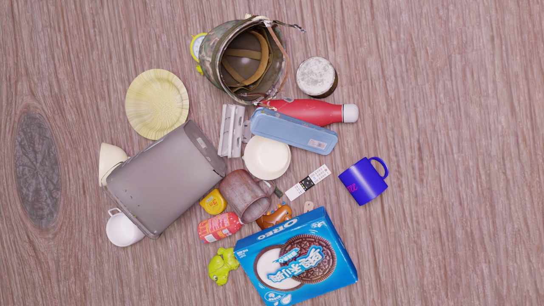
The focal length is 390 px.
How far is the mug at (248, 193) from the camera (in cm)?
95.5
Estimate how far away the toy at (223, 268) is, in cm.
102.0
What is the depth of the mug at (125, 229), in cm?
106.5
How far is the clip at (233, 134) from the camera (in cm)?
93.8
